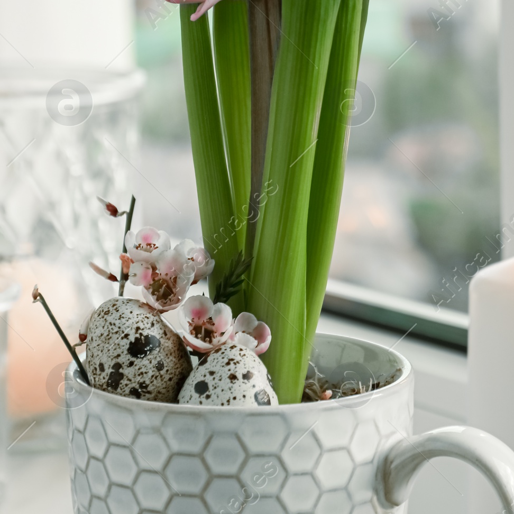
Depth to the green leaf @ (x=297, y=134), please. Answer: 41.9 centimetres
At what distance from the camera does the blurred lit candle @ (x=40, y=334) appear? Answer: 69.8 centimetres
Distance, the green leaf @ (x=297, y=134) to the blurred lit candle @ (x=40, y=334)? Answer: 29.9 centimetres
